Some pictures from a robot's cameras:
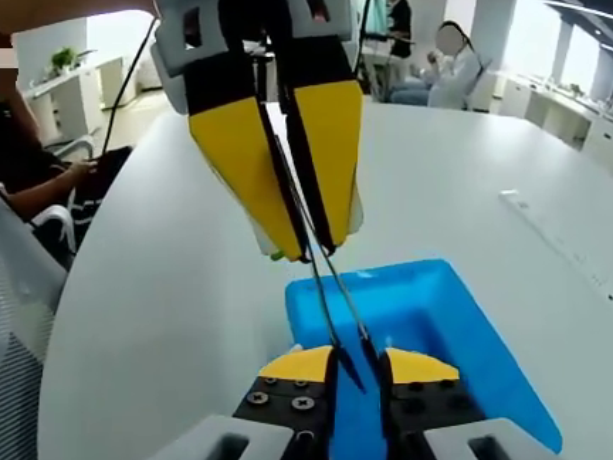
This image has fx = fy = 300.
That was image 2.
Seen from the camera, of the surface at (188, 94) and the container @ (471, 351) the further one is the container @ (471, 351).
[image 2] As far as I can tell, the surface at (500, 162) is 19.1 inches from the camera.
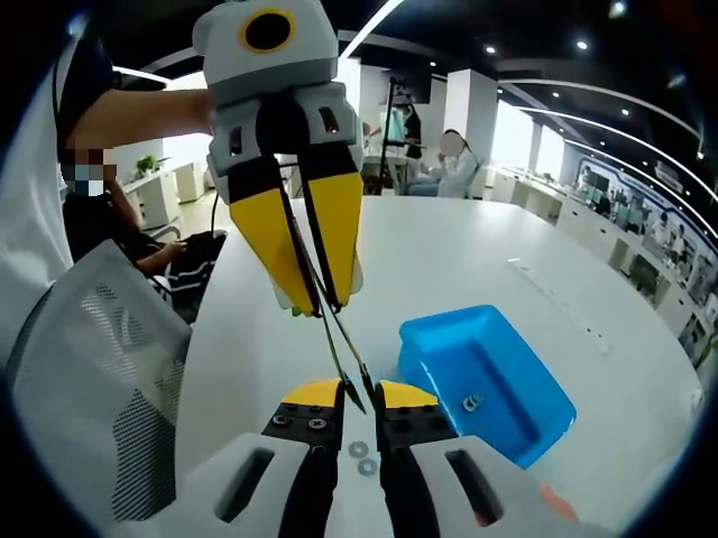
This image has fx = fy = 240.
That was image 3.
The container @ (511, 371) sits 7.9 inches from the camera.
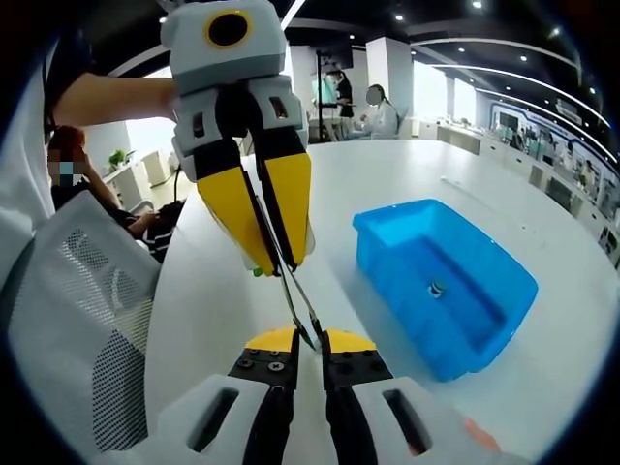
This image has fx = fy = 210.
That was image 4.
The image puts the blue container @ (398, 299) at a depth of 5.8 inches.
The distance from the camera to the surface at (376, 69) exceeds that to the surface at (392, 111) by 48.1 inches.
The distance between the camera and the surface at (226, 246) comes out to 9.8 inches.
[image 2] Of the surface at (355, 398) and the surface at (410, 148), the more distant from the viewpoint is the surface at (410, 148).
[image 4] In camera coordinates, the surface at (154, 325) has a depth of 5.9 inches.
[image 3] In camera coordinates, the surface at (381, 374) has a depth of 8.7 inches.
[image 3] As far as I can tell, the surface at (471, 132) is 125.5 inches from the camera.
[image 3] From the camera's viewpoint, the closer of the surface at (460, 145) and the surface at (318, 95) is the surface at (318, 95).
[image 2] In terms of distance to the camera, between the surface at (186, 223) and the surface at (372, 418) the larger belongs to the surface at (186, 223).
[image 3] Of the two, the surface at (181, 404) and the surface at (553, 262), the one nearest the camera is the surface at (181, 404).
